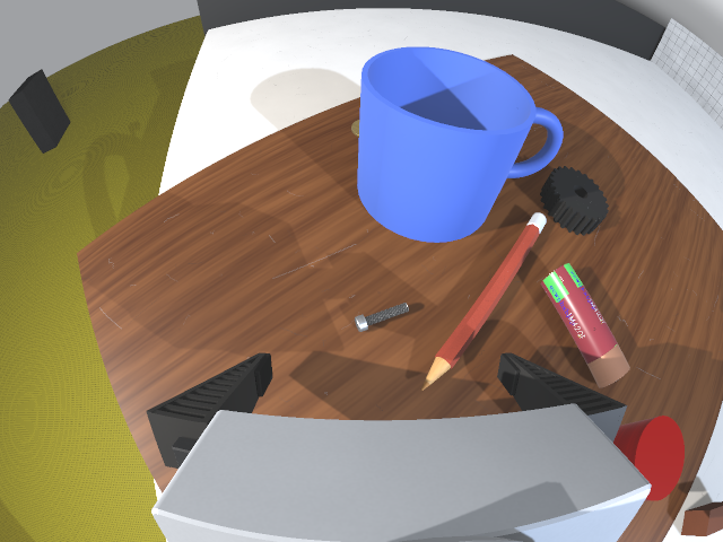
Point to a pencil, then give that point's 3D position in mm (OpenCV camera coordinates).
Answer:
(485, 302), at (62, 16, 160)

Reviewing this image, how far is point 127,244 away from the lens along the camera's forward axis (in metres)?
0.181

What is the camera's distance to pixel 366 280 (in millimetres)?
175

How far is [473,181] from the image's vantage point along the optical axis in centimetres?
14.5

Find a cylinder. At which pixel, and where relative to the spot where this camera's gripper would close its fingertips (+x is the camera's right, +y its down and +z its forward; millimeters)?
[654,452], offset (109, 32, -54)

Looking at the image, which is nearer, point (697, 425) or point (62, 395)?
point (697, 425)

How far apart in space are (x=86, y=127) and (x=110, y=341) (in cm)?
278.6

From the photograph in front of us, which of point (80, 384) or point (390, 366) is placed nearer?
point (390, 366)

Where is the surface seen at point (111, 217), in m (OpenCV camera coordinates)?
(-1.258, -0.270, 1.335)

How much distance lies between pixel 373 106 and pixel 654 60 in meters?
1.018

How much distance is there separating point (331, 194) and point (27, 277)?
2002mm

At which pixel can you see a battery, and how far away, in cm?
(585, 325), 14.6 cm

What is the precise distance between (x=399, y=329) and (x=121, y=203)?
1781mm

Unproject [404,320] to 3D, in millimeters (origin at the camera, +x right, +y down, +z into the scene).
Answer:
(22, 25, 165)

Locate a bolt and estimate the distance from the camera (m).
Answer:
(380, 316), 0.159 m

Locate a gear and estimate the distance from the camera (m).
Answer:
[569, 203], 0.187 m

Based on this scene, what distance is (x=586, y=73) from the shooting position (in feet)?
1.181

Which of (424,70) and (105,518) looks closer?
(424,70)

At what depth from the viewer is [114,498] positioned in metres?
0.749

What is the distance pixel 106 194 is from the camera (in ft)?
4.628

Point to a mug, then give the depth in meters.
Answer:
(435, 159), 0.136 meters

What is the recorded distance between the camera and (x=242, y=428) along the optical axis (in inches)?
2.50

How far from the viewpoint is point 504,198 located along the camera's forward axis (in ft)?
0.686
